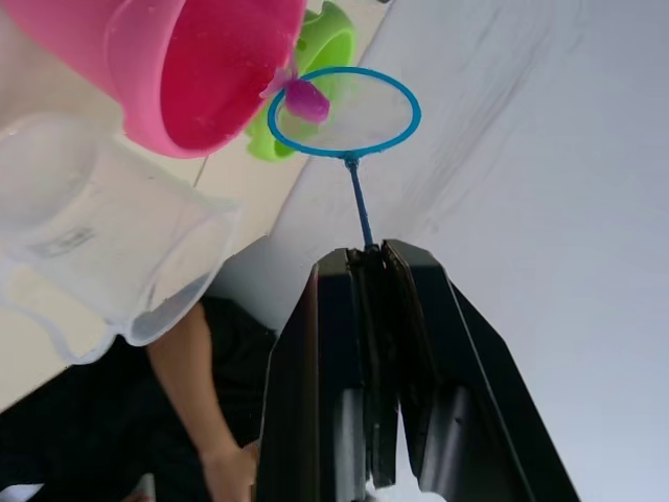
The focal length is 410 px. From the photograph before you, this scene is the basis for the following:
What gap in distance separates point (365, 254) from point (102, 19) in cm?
12.1

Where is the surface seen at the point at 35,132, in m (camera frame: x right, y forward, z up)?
(-0.166, 0.223, 0.064)

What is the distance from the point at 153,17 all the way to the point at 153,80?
0.79 inches

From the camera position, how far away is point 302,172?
0.795 meters

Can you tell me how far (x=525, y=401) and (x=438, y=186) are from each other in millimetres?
706

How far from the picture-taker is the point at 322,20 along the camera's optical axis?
0.248m

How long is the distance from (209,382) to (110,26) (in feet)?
2.159

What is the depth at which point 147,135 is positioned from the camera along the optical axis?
0.515ft

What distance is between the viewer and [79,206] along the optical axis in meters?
0.215

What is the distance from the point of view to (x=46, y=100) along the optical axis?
226 millimetres

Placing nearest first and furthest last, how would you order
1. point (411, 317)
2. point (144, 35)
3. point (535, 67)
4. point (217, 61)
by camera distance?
point (411, 317)
point (144, 35)
point (217, 61)
point (535, 67)

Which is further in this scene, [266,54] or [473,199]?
[473,199]

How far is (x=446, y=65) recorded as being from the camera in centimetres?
66.7

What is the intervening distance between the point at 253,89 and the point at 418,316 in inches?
7.23

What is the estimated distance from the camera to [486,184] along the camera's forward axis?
2.307ft

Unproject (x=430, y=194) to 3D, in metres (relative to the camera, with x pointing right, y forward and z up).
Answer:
(0.171, 0.744, 0.097)

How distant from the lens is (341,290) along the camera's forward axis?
0.069 metres

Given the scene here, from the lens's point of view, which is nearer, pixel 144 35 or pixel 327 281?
pixel 327 281

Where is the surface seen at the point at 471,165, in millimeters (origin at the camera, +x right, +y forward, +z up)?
(234, 704, 141)

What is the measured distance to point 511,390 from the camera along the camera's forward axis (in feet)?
0.196

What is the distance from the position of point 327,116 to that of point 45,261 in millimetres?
169

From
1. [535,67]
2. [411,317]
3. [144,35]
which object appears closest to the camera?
[411,317]

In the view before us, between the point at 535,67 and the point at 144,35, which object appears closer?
the point at 144,35
